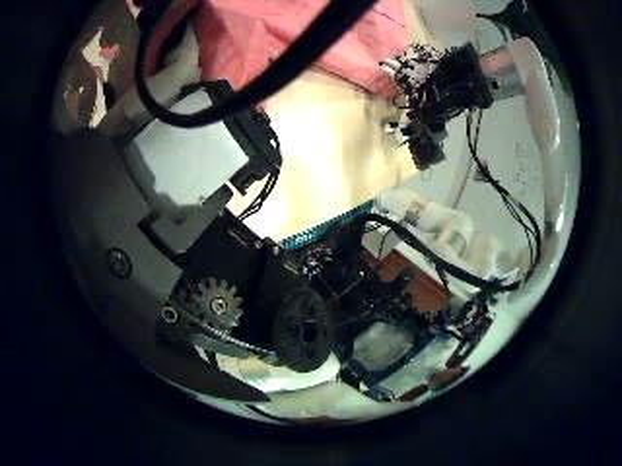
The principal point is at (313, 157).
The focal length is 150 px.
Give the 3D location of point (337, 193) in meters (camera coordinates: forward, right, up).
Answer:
(0.312, 0.052, -0.078)

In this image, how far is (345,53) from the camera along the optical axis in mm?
215

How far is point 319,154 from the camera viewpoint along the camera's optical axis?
0.260 m

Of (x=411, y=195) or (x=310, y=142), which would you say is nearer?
(x=310, y=142)

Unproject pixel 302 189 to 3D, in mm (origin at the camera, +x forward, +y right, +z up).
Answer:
(265, -20, -58)

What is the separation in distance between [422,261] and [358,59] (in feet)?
5.683

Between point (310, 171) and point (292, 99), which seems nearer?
point (292, 99)

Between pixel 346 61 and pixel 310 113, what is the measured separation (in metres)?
0.112

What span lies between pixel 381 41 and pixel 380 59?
0.049 meters

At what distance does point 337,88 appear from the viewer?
0.236 metres

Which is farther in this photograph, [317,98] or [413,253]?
[413,253]

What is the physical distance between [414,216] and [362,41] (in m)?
0.450

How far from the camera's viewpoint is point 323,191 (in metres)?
0.291

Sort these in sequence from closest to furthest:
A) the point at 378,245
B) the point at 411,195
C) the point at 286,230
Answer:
1. the point at 286,230
2. the point at 411,195
3. the point at 378,245

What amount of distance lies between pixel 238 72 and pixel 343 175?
0.847 ft

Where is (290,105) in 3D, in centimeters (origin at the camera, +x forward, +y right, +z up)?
(20.9, -3.3, 7.6)

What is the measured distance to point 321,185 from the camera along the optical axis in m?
0.284

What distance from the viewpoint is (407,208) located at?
1.224ft

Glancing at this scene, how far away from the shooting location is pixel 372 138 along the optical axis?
1.028ft

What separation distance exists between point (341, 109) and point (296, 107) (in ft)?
0.278

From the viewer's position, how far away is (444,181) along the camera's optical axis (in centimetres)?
87.3

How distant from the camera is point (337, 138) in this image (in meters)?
0.268

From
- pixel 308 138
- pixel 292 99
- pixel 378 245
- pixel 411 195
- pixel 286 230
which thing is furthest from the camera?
pixel 378 245
